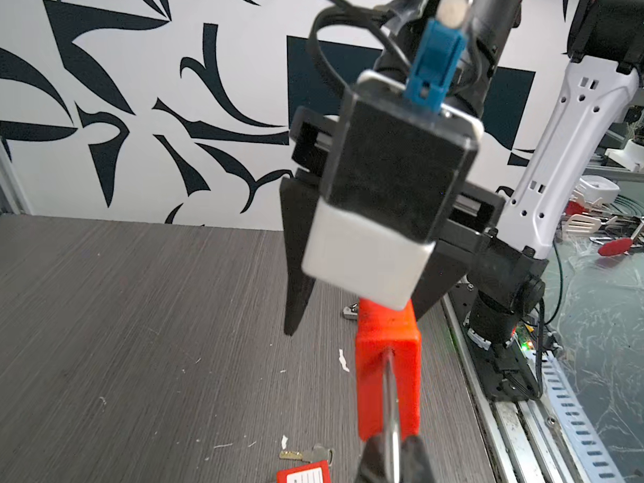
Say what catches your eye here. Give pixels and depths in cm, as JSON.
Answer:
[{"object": "desk", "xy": [89, 365], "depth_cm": 44.7}, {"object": "raised red padlock", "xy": [387, 370], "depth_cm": 9.7}]

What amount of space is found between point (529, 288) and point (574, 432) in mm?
162

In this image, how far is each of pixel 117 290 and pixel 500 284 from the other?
1.660ft

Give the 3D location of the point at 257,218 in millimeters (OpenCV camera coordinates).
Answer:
(-119, -43, 756)

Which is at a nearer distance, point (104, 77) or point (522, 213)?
point (522, 213)

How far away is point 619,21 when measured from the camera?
0.959 ft

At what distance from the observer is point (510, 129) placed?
0.63 meters

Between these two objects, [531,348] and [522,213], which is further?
[531,348]

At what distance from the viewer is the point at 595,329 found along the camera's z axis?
0.47m

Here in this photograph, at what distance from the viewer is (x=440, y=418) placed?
37.5 cm

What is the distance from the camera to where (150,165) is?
71.2 cm

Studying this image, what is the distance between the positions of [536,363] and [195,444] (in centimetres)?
38.1

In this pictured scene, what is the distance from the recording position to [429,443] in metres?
0.35

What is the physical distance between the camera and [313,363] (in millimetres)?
442

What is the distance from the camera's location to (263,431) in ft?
1.23

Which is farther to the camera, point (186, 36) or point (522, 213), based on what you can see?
point (186, 36)

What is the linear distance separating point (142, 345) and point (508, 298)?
17.22 inches

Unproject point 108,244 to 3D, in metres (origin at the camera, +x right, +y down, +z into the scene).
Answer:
(-0.325, 0.007, 0.638)
